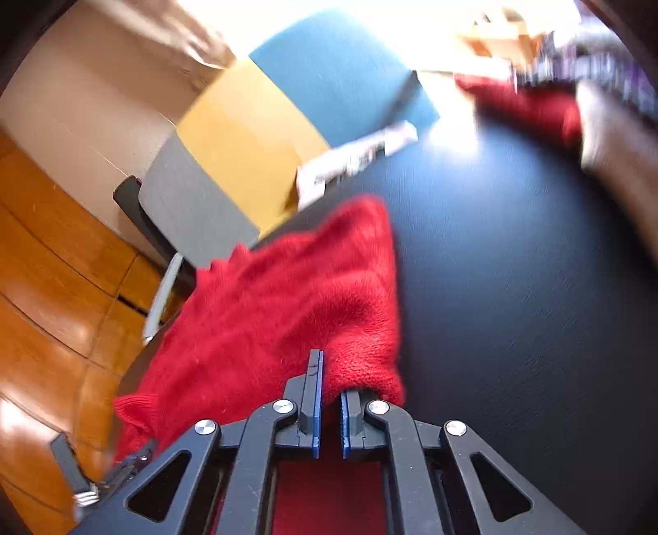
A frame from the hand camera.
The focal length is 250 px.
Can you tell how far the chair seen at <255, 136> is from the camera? 676 millimetres
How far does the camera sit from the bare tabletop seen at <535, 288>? 103 millimetres
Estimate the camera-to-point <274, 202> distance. 828 millimetres
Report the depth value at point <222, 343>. 219 millimetres
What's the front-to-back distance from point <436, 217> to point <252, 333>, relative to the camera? 30 millimetres
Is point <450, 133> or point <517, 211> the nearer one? point <517, 211>
